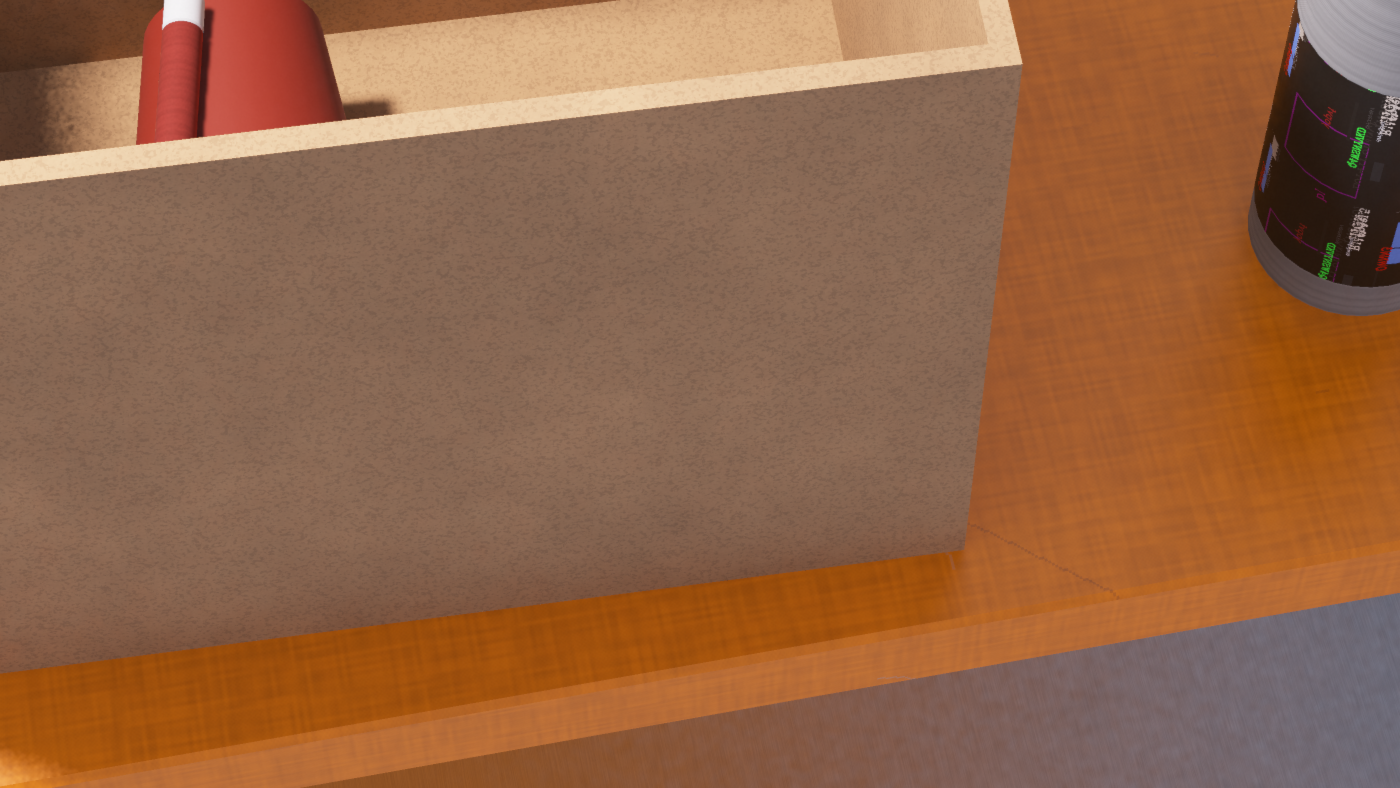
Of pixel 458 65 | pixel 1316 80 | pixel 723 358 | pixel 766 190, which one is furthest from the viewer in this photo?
pixel 458 65

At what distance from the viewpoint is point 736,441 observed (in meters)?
0.912

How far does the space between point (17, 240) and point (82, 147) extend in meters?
0.255

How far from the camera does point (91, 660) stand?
962mm

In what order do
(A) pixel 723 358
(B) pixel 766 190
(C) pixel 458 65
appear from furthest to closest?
(C) pixel 458 65 > (A) pixel 723 358 > (B) pixel 766 190

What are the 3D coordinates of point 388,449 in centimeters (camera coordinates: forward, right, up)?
(89.1, -7.6, -1.4)

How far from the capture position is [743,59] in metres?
1.059

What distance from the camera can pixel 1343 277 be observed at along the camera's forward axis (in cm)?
100.1

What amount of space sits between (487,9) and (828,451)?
0.213m

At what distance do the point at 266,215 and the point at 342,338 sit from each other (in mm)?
55

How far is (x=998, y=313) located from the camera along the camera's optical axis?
40.07 inches

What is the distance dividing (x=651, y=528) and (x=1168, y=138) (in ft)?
0.689

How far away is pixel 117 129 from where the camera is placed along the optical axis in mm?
1048

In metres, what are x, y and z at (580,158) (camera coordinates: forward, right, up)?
(0.797, -0.026, 0.051)

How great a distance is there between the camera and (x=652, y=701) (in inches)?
38.24

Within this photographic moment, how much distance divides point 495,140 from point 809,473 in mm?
178

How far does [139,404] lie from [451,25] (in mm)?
243

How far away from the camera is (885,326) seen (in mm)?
875

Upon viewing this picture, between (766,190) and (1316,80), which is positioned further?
(1316,80)

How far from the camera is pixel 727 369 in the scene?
0.882 meters

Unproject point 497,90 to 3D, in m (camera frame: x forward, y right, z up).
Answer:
(1.054, -0.059, 0.088)

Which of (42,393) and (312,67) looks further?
(312,67)
